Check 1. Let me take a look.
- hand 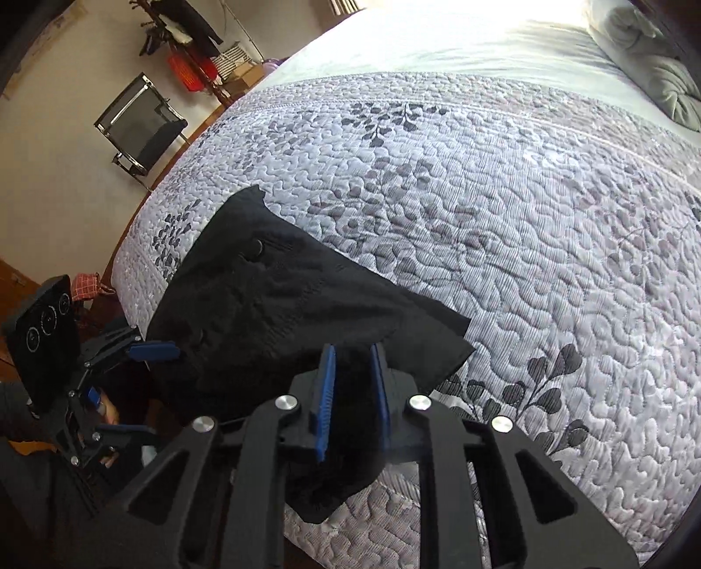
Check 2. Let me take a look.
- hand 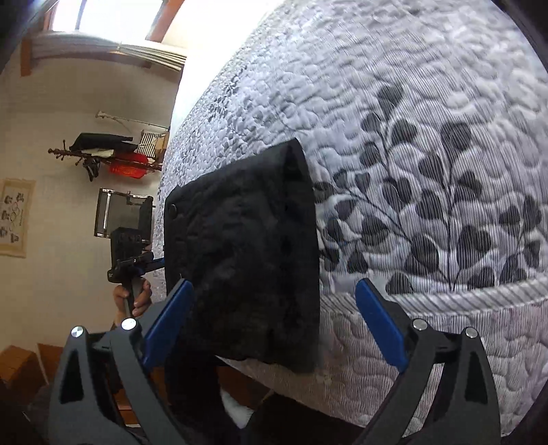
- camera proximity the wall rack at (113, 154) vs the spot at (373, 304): the spot at (373, 304)
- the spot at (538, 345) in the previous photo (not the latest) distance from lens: 17.3 cm
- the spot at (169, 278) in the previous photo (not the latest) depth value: 40.0 cm
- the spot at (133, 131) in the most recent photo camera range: 207.9 cm
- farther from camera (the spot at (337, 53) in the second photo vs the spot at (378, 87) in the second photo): the spot at (337, 53) in the second photo
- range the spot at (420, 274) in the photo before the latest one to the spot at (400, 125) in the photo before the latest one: 26.2 cm
